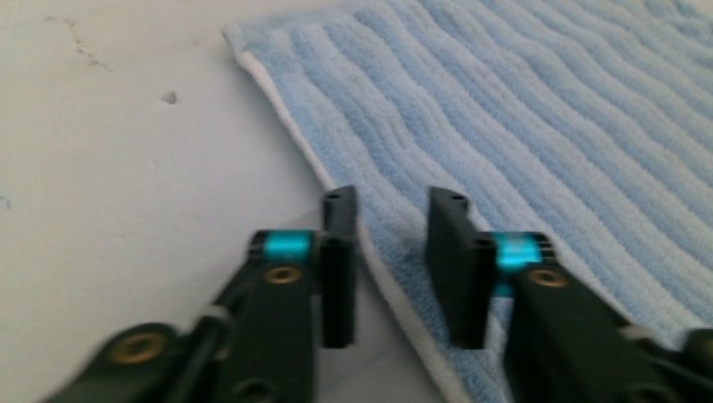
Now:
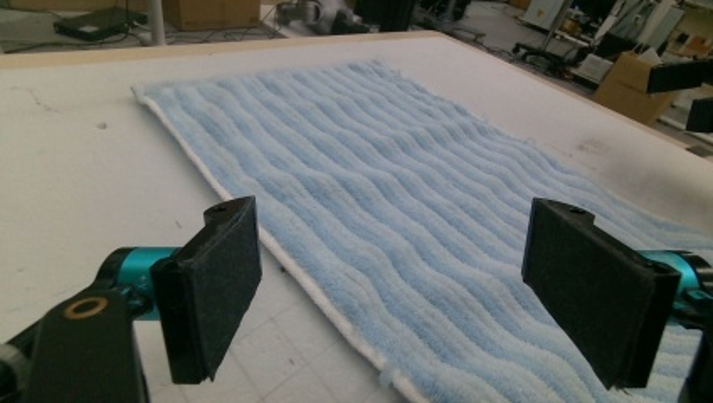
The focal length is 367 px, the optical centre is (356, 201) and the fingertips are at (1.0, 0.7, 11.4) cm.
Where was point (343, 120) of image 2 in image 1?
[575, 92]
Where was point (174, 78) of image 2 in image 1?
[286, 6]
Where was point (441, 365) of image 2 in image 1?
out of view
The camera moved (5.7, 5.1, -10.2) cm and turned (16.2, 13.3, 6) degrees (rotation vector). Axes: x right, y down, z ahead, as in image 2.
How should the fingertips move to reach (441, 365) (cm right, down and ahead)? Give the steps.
In image 1: out of view, so can't triangulate
Depth: about 15.2 cm
Right of the camera = (x - centre x) * depth / focal length = (441 - 356) * 15.2 / 367 = 3.5 cm
Down from the camera = (y - centre y) * depth / focal length = (365 - 201) * 15.2 / 367 = 6.8 cm
From the fingertips = (right, down, depth) - fingertips = (3.5, 6.8, 15.2) - (1.0, 0.7, 11.4) = (2.5, 6.1, 3.8) cm
Between the fingers? no
